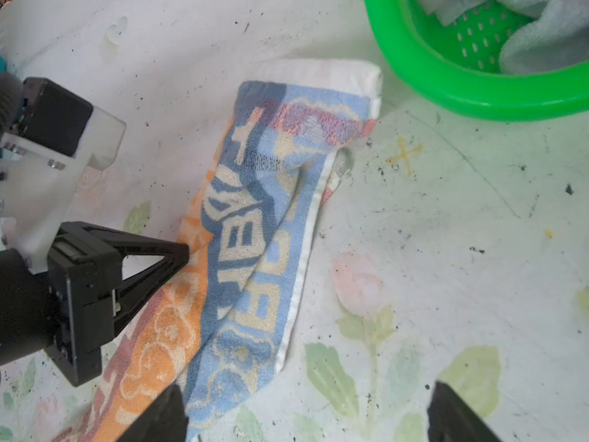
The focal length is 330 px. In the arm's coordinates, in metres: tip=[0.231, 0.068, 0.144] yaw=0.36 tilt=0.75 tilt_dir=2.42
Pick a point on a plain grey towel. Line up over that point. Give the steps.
Plain grey towel: at (586, 16)
Spot straight below the gripper: (387, 330)
Offset right in the picture ≈ 0.115 m
Offset up in the picture ≈ 0.157 m
Picture right, in the arm's axes = (cos(yaw), sin(yaw)) = (cos(0.36), sin(0.36)) = (0.936, 0.352)
Picture up, in the arm's axes = (-sin(yaw), cos(yaw)) = (-0.352, 0.936)
Move = offset right × picture right + offset up × picture up = 0.115 × (0.936, 0.352) + 0.157 × (-0.352, 0.936) = (0.052, 0.187) m
Goal = tip + move = (0.231, 0.068) + (0.052, 0.187) = (0.283, 0.255) m
Distance to move = √(0.052² + 0.187²) = 0.194 m
Lined up to begin with (within 0.02 m)? 0.194 ≥ 0.02, so no
